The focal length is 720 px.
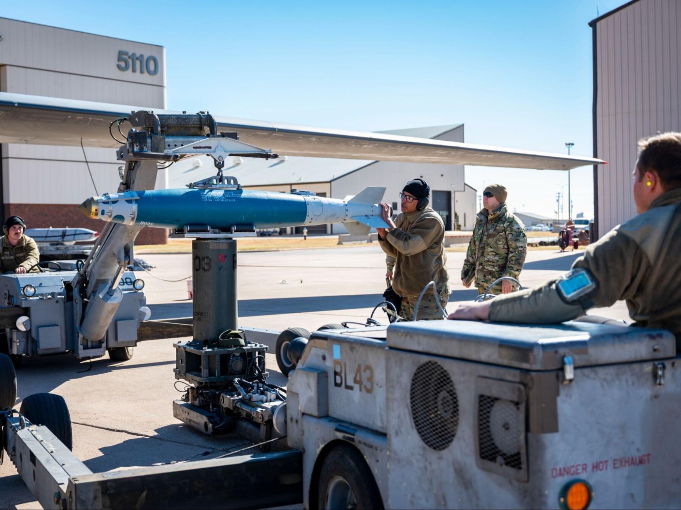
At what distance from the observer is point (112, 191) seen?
42.6 metres

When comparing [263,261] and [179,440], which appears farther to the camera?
[263,261]

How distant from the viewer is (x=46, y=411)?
4.86 meters

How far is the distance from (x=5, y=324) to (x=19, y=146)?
36062 millimetres

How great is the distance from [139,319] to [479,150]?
42.1ft

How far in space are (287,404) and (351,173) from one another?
5703cm

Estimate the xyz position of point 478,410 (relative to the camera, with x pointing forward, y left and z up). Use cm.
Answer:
(254, -48, -54)

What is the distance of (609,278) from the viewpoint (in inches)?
112

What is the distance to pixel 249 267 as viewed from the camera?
26056 mm

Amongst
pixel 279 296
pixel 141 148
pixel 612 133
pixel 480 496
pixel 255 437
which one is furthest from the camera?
pixel 612 133

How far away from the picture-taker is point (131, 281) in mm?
8779

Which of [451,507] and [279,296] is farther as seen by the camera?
[279,296]

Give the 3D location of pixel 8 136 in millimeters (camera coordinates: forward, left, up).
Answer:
(15084, 7010, 2508)

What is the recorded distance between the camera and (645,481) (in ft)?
8.65

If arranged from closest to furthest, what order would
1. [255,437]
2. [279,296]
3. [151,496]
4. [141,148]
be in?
[151,496], [255,437], [141,148], [279,296]

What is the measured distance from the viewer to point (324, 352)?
3.62 meters

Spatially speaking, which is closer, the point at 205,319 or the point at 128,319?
the point at 205,319

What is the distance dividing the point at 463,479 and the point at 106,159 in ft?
143

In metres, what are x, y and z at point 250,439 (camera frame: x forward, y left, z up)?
(5.26, 0.66, -1.35)

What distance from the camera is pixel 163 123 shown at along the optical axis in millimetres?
6768

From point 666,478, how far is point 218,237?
411 centimetres

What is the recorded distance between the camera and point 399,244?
20.1 feet

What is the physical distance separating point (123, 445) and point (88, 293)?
2944 mm
